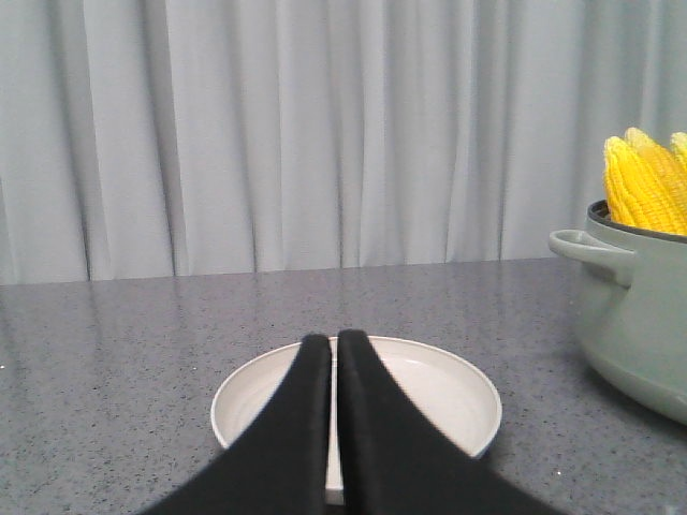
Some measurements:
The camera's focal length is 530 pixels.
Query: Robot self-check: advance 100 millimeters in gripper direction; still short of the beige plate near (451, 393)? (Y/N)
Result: Y
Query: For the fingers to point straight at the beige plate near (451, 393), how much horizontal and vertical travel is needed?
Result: Right 91 millimeters / down 180 millimeters
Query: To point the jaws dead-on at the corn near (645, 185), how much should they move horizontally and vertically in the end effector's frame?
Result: Right 246 millimeters / down 45 millimeters
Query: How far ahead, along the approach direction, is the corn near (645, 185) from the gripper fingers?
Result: 294 millimeters
